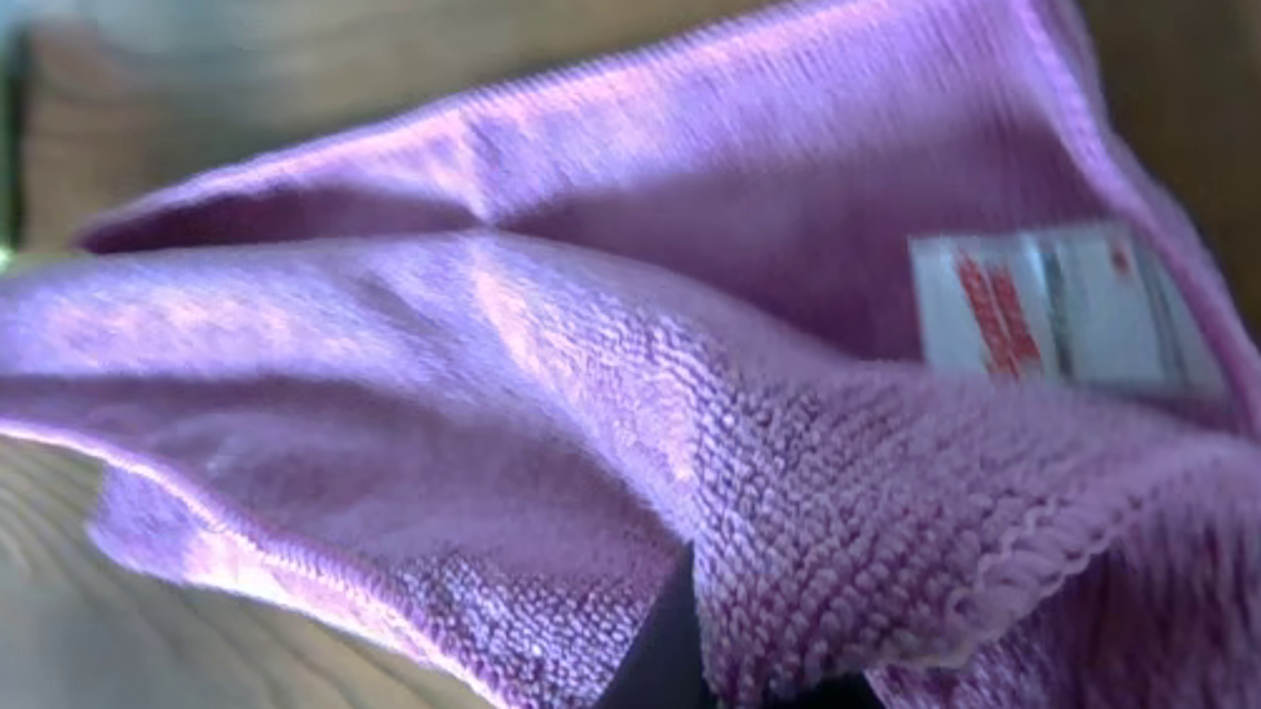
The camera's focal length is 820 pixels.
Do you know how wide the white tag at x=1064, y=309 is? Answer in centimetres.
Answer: 2.0
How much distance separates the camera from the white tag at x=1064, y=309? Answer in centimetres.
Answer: 10.5
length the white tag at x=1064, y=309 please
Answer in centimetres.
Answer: 3.4
